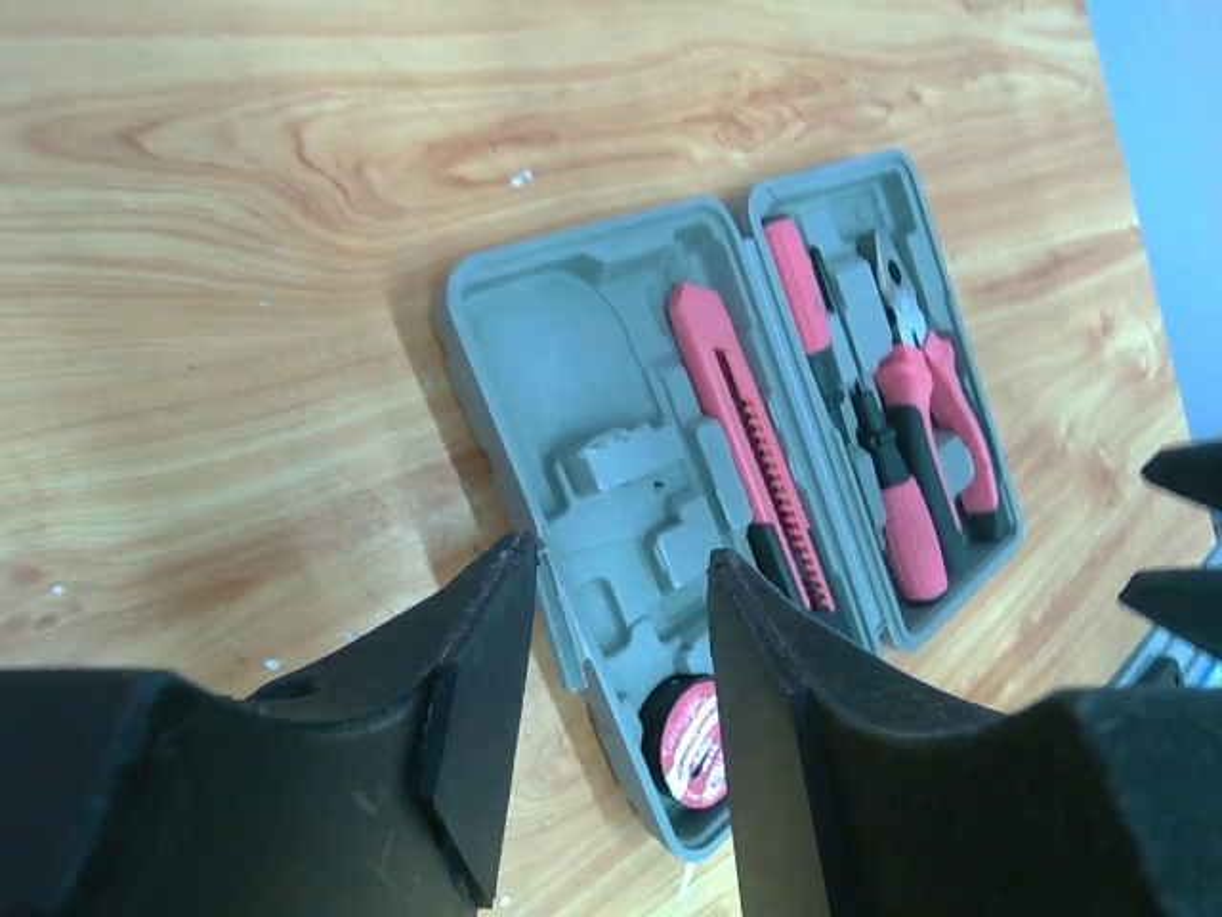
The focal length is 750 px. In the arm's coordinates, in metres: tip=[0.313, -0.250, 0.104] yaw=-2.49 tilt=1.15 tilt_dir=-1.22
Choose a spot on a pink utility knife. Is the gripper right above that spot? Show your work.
Pink utility knife: at (728, 392)
Spot straight below the gripper: (451, 569)
Offset right in the picture: about 0.094 m
Offset up in the picture: about 0.069 m
Picture right, in the arm's axes = (cos(yaw), sin(yaw)) = (cos(-2.49), sin(-2.49)) = (-0.795, -0.606)
Picture up, in the arm's axes = (-sin(yaw), cos(yaw)) = (0.606, -0.795)
Move = offset right * picture right + offset up * picture up = 0.094 * (-0.795, -0.606) + 0.069 * (0.606, -0.795) = (-0.033, -0.112) m
New position = tip + move = (0.313, -0.250) + (-0.033, -0.112) = (0.280, -0.362) m
Distance to move = sqrt((-0.033)^2 + (-0.112)^2) = 0.117 m
Lined up (within 0.02 m)? 0.117 >= 0.02, so no
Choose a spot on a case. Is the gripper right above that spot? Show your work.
Case: at (613, 467)
Spot straight below the gripper: (451, 569)
Offset right in the picture: about 0.042 m
Offset up in the picture: about 0.034 m
Picture right, in the arm's axes = (cos(yaw), sin(yaw)) = (cos(-2.49), sin(-2.49)) = (-0.795, -0.606)
Picture up, in the arm's axes = (-sin(yaw), cos(yaw)) = (0.606, -0.795)
Move = offset right * picture right + offset up * picture up = 0.042 * (-0.795, -0.606) + 0.034 * (0.606, -0.795) = (-0.013, -0.052) m
New position = tip + move = (0.313, -0.250) + (-0.013, -0.052) = (0.300, -0.302) m
Distance to move = sqrt((-0.013)^2 + (-0.052)^2) = 0.054 m
Lined up (within 0.02 m)? 0.054 >= 0.02, so no
